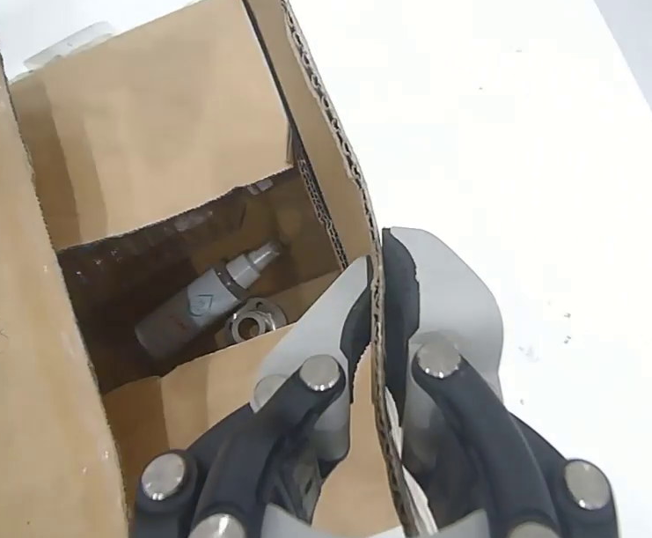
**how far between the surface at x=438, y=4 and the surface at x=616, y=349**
36.2 centimetres

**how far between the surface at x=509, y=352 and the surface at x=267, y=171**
24.9 centimetres

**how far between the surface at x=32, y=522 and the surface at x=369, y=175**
32.5 centimetres

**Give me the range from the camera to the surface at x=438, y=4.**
39.5 centimetres

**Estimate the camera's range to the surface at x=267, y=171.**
23.6 centimetres

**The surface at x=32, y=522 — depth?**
21.8 centimetres

